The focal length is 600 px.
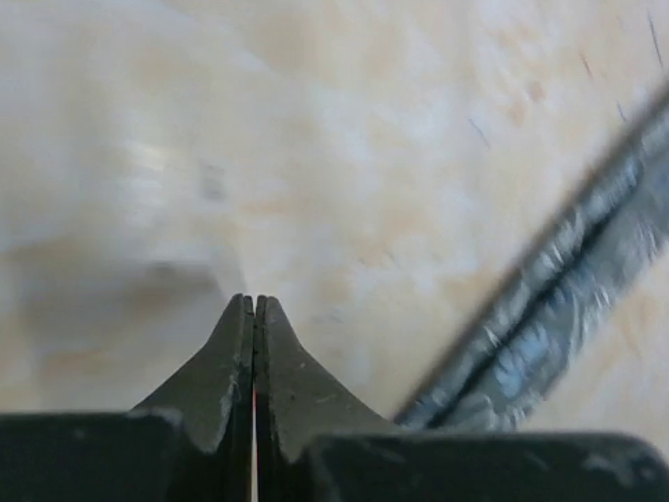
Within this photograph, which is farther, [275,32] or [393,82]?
[393,82]

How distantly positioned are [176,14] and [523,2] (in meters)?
0.134

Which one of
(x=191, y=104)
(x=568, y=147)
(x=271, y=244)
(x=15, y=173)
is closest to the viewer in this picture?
(x=15, y=173)

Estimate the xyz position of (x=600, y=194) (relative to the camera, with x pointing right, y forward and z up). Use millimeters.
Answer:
(107, 258, 23)

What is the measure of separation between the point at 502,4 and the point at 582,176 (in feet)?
0.270

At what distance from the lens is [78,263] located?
13.0 cm

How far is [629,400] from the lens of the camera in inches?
12.18

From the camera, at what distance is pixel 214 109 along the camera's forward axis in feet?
0.480

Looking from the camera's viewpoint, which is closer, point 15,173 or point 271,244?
point 15,173

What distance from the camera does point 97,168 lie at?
12.9cm

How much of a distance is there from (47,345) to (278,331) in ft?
0.174

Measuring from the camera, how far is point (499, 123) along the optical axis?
21.7 centimetres

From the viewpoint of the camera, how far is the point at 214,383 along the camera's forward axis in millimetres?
93

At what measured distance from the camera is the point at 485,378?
22.4cm

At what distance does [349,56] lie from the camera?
0.171 m

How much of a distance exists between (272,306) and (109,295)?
0.128 ft

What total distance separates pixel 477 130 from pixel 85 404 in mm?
152

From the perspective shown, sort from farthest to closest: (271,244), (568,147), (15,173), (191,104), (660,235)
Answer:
(660,235), (568,147), (271,244), (191,104), (15,173)

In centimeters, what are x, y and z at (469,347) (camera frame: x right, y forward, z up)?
(4.7, 22.2, -3.4)

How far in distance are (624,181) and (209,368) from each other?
220 mm

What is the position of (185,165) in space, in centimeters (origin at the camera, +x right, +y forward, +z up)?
(-3.7, 14.3, 2.1)

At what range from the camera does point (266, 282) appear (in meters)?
0.164

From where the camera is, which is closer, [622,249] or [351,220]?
[351,220]
